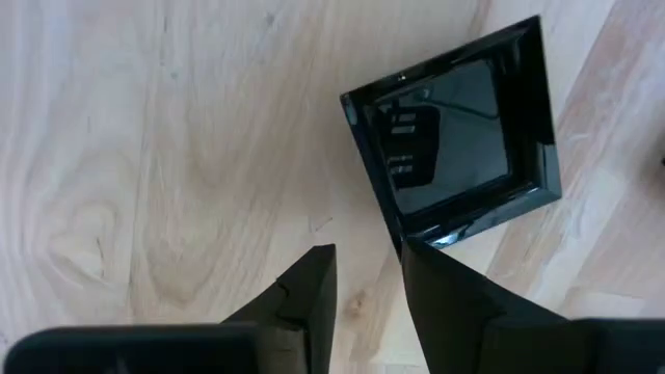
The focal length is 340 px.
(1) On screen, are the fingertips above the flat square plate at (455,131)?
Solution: no
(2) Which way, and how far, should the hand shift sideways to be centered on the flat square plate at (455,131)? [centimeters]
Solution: 3 cm right
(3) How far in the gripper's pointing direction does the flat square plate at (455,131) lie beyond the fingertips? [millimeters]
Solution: approximately 14 mm
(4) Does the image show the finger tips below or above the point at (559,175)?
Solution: below
